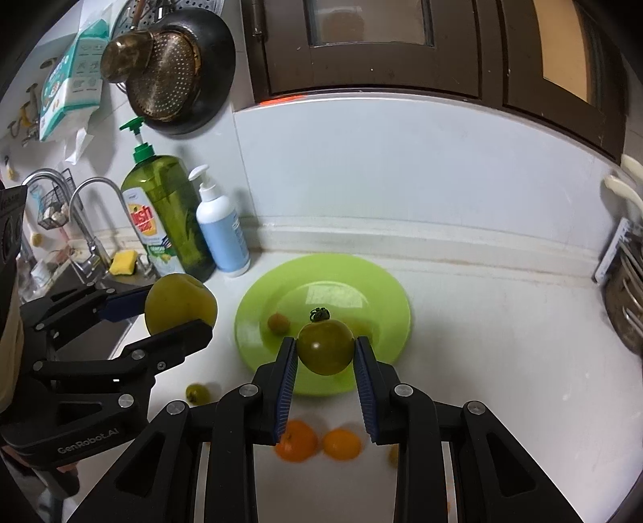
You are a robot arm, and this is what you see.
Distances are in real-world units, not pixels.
Question: What is the Euclidean distance between point (492, 312) and point (531, 337)?
Answer: Somewhere around 75 mm.

Question: Point (326, 473) or point (164, 175), which one's closer?
Answer: Point (326, 473) sits closer.

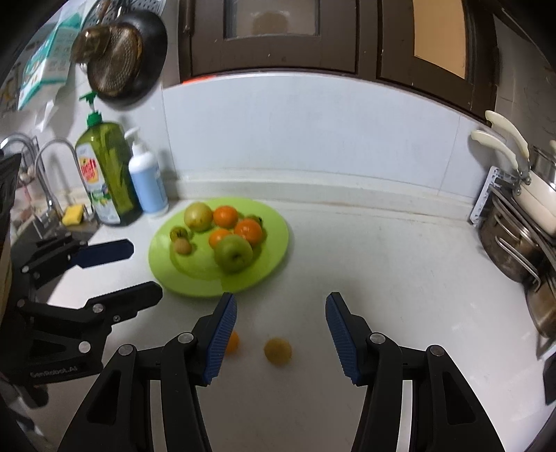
Question: What is the Euclidean distance between point (152, 190) and point (323, 338)?
Answer: Somewhere around 378 mm.

Question: Point (160, 340) or point (108, 290), which one's closer?
Answer: Point (160, 340) sits closer.

